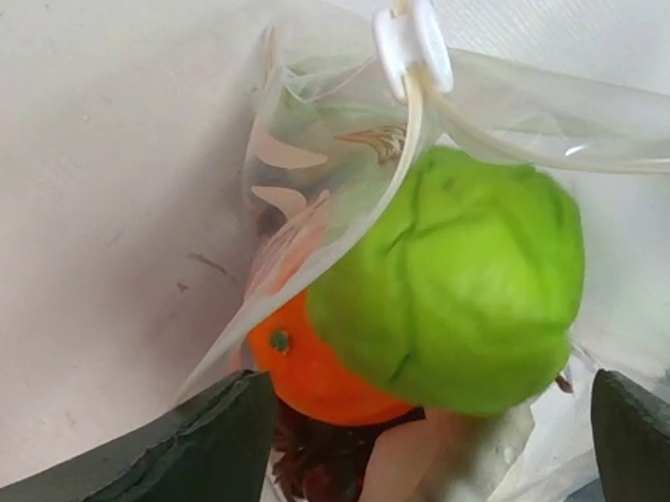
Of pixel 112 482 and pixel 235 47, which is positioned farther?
pixel 235 47

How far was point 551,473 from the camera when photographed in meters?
0.358

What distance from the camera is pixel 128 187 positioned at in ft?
1.063

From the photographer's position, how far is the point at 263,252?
334 millimetres

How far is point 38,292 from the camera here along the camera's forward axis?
0.316m

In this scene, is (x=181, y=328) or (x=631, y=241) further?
(x=631, y=241)

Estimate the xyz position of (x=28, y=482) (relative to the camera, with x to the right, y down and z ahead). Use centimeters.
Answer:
(-3.9, 3.0, 9.2)

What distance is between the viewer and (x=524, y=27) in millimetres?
358

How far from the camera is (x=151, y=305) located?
1.064 feet

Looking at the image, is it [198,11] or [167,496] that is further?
[198,11]

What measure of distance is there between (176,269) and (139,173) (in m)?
0.046

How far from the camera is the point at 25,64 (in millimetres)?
318

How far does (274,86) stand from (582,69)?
6.57 inches

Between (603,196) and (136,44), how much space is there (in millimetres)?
249

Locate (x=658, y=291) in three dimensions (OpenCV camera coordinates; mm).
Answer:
(189, 23, 371)

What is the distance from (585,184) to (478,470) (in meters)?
0.226

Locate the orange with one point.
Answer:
(293, 366)

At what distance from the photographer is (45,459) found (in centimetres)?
31.5

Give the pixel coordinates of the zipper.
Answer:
(642, 163)
